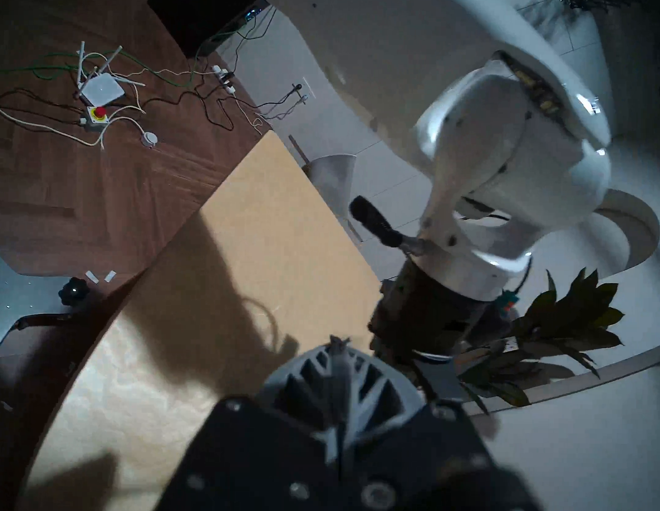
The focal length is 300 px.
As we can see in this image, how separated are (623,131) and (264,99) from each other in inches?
113.72

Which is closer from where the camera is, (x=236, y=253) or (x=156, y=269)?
(x=156, y=269)

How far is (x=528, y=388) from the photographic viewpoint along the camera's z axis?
128.1cm

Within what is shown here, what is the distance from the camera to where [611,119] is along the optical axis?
1890mm

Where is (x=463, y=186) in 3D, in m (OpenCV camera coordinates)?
(0.079, -0.041, 0.171)

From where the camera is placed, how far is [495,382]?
133.1 cm

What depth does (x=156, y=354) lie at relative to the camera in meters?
0.214

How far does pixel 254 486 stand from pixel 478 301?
7.53 inches

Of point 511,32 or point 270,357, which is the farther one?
point 270,357

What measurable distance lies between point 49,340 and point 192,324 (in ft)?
2.455

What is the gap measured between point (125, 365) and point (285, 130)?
240.4 centimetres

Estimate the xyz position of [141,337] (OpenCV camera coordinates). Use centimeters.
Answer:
(-14.0, 6.0, 20.9)

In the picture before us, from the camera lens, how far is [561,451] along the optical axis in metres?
1.135

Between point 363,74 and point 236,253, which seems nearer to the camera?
point 363,74

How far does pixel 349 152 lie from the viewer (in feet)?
7.851

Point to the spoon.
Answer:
(343, 376)

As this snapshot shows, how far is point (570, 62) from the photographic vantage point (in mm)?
1729

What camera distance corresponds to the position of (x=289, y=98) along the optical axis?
7.151ft
